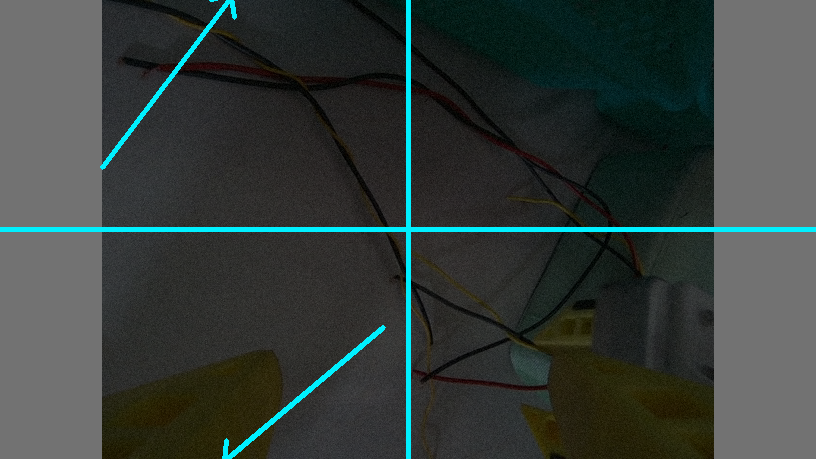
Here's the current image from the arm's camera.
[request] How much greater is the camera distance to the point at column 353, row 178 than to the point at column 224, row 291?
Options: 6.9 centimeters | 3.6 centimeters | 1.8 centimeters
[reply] 3.6 centimeters
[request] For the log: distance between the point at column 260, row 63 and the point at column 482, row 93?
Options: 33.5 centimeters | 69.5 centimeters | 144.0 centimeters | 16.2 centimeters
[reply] 16.2 centimeters
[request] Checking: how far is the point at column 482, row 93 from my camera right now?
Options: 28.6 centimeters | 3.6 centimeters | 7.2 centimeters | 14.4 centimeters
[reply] 28.6 centimeters
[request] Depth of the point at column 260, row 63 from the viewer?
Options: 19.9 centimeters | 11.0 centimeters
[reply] 19.9 centimeters
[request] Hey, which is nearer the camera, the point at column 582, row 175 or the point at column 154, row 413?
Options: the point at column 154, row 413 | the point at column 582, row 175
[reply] the point at column 154, row 413
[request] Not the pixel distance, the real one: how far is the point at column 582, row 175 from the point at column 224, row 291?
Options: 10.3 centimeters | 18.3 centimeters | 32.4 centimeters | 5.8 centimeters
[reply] 32.4 centimeters
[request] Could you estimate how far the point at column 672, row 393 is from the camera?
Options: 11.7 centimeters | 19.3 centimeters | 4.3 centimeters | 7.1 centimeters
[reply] 7.1 centimeters
